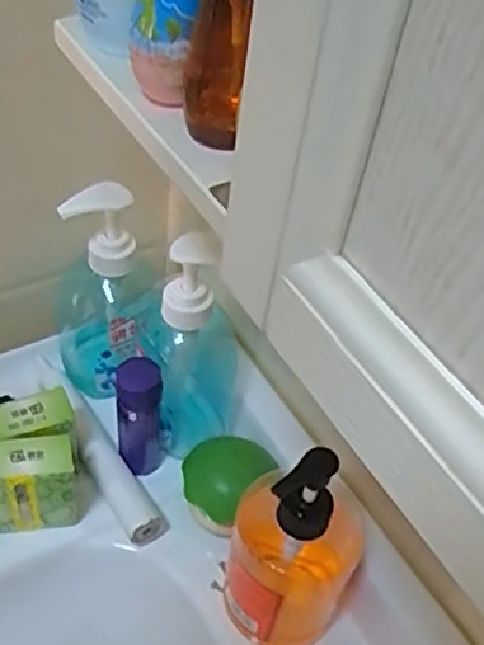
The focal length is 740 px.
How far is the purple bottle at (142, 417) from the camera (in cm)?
54.8
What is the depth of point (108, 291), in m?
0.53
